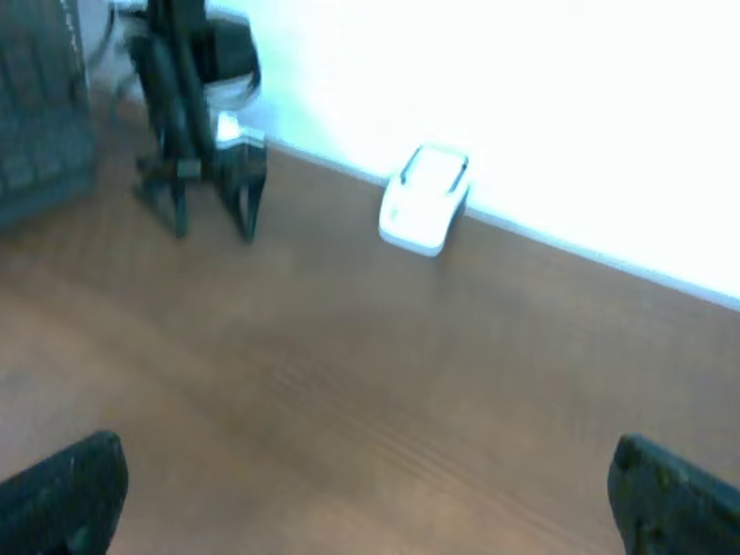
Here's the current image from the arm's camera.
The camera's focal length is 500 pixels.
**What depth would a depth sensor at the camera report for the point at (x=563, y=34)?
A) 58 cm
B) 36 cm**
A)

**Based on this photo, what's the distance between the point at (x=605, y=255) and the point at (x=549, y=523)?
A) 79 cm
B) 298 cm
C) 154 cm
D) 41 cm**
D)

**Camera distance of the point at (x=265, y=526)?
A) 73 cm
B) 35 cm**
B)

